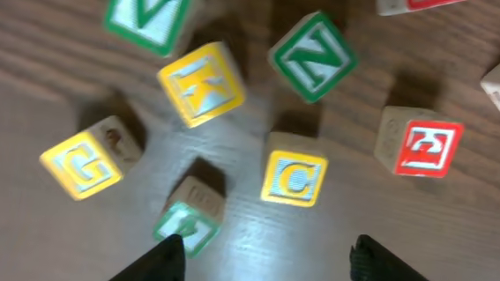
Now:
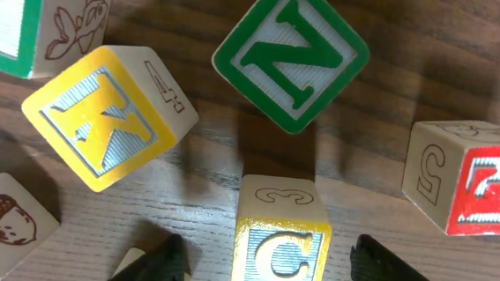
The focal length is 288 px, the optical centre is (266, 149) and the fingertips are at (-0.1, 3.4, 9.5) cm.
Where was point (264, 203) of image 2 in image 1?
[287, 145]
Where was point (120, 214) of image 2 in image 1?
[184, 151]
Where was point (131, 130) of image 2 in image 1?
[219, 92]
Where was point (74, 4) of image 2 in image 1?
[191, 15]
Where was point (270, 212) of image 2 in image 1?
[290, 150]
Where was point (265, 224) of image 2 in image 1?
[287, 156]
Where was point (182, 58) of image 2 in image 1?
[241, 51]
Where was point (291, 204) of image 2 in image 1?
[303, 147]
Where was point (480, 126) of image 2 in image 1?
[424, 111]
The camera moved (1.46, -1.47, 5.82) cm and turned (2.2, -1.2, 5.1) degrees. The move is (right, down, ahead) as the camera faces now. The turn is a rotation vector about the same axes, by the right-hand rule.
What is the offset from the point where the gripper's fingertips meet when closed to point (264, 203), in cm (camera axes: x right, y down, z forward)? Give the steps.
Same point in image 1: (287, 145)
Lens distortion: small
Corrected for the turn = (287, 145) rotated by (-2.2, 1.2, -5.1) degrees = (293, 154)
Disparity in y = 154 - 203 = -49 px
Pixels from centre = 154 - 149 = 5 px
Depth = (focal length * move down - pixels from centre * move ahead) / disparity = (288 * (-1.47) - 5 * 5.82) / (-49) = (-423.36 - 29.1) / (-49) = -452.46 / (-49) = 9.2 cm
Right of the camera = (x - centre x) * depth / focal length = (264 - 266) * 9.2 / 288 = -0.1 cm
Down from the camera = (y - centre y) * depth / focal length = (203 - 149) * 9.2 / 288 = 1.7 cm
From the fingertips = (right, down, depth) - fingertips = (-0.1, 1.7, 9.2) - (-0.1, 3.4, 9.5) = (0.0, -1.7, -0.3) cm
Between the fingers? maybe
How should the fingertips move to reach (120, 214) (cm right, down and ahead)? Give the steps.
Same point in image 1: (184, 151)
Lens distortion: small
Corrected for the turn = (184, 151) rotated by (-2.2, 1.2, -5.1) degrees = (191, 169)
Disparity in x = 191 - 120 = 71 px
Pixels from centre = 191 - 266 = -75 px
Depth = (focal length * move right - pixels from centre * move ahead) / disparity = (288 * 1.46 - (-75) * 5.82) / 71 = (420.48 - (-436.5)) / 71 = 856.98 / 71 = 12.1 cm
Right of the camera = (x - centre x) * depth / focal length = (120 - 266) * 12.1 / 288 = -6.1 cm
Down from the camera = (y - centre y) * depth / focal length = (214 - 149) * 12.1 / 288 = 2.7 cm
From the fingertips = (right, down, depth) - fingertips = (-6.1, 2.7, 12.1) - (-0.1, 3.4, 9.5) = (-6.0, -0.7, 2.6) cm
Between the fingers? no
